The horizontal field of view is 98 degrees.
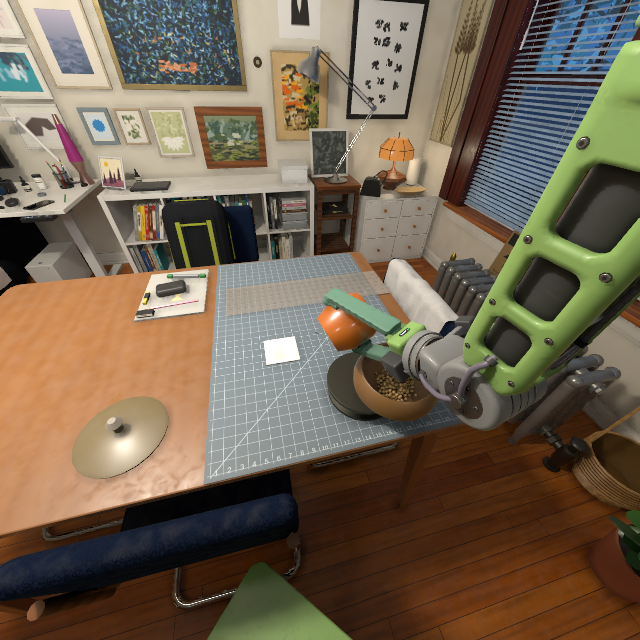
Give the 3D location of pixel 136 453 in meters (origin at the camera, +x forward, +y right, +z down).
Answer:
(0.584, -0.387, 0.281)

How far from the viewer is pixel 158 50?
1792 millimetres

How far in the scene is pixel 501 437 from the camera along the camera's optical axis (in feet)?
4.643

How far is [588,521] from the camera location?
1153 millimetres

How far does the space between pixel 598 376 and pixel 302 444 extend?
3.957ft

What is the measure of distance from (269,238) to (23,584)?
2247mm

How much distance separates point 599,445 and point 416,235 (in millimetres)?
1950

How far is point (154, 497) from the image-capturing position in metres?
0.535

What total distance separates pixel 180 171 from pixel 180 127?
31.1 cm

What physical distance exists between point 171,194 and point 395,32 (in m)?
1.995

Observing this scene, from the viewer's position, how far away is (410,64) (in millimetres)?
2145

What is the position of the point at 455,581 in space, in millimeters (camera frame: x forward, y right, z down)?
(1006, 492, 949)

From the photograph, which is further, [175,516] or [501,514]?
[501,514]

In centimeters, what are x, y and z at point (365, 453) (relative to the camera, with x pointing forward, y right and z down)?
(131.9, 21.6, 63.5)

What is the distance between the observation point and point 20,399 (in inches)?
26.99

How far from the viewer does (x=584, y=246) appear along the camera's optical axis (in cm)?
16.4

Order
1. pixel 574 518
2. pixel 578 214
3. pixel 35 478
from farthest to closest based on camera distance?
pixel 574 518
pixel 35 478
pixel 578 214

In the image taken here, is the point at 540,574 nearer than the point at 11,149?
Yes

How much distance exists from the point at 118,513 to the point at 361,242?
2.374 metres

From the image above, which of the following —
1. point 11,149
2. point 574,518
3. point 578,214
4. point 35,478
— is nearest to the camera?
point 578,214

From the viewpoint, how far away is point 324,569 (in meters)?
1.023

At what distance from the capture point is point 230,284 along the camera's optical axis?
1071mm

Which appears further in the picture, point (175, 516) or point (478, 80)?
point (478, 80)
